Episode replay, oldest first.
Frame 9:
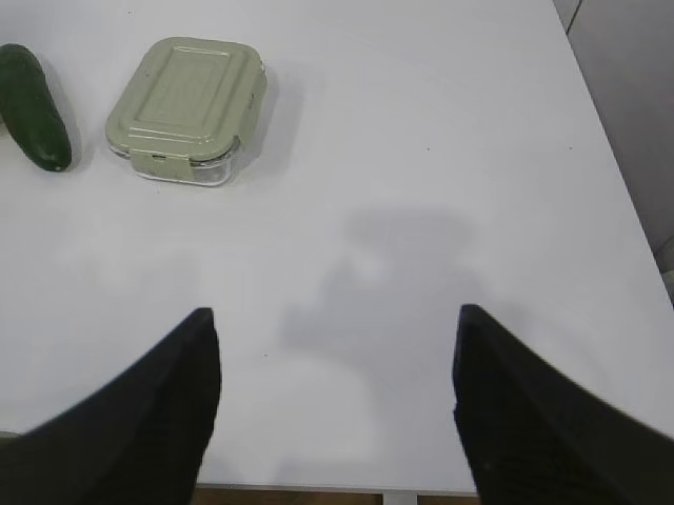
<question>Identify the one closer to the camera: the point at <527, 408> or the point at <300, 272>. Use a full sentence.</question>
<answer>Measured from the camera, the closer of the point at <527, 408> and the point at <300, 272> is the point at <527, 408>.</answer>
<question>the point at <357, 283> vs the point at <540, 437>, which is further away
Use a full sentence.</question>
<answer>Of the point at <357, 283> and the point at <540, 437>, the camera is farther from the point at <357, 283>.</answer>
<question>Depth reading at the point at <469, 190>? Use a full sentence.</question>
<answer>The range from the camera to the point at <469, 190> is 44.3 cm.</answer>
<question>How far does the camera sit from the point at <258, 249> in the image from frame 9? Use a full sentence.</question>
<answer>The camera sees the point at <258, 249> in the image from frame 9 at a depth of 40.4 cm.</answer>
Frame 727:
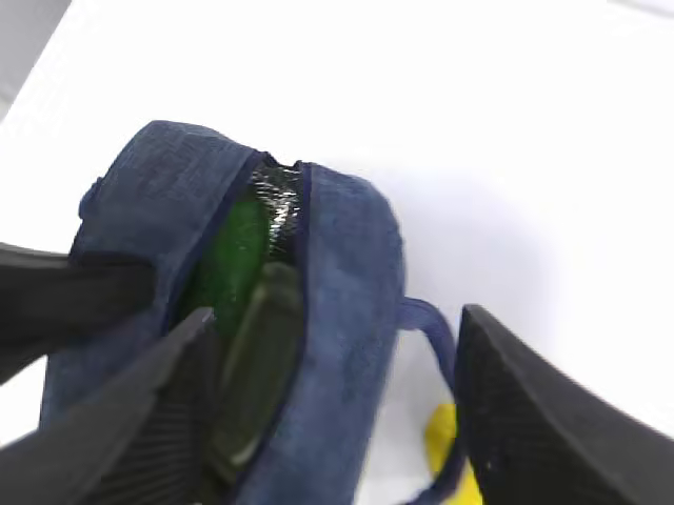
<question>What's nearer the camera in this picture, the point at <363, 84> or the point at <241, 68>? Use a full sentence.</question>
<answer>Of the point at <363, 84> and the point at <241, 68>, the camera is closer to the point at <363, 84>.</answer>
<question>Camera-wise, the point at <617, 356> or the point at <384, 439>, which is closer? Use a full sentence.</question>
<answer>Checking the point at <617, 356> against the point at <384, 439>, the one with less depth is the point at <617, 356>.</answer>
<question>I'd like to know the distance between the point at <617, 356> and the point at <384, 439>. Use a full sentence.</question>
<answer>The point at <384, 439> lies at a distance from the point at <617, 356> of about 16.5 cm.</answer>
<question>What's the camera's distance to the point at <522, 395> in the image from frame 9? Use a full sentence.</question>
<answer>The point at <522, 395> in the image from frame 9 sits 8.2 cm from the camera.</answer>
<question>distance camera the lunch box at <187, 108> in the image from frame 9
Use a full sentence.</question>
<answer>From the lens, the lunch box at <187, 108> in the image from frame 9 is about 40.6 cm away.</answer>
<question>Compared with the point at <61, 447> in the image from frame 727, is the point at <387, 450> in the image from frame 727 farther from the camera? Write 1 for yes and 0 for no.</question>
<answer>1</answer>
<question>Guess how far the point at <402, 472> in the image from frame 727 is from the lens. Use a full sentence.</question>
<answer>The point at <402, 472> in the image from frame 727 has a depth from the camera of 35.8 cm.</answer>
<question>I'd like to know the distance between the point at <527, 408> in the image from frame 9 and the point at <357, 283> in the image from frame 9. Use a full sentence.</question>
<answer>As the crow flies, the point at <527, 408> in the image from frame 9 to the point at <357, 283> in the image from frame 9 is 31.0 cm.</answer>
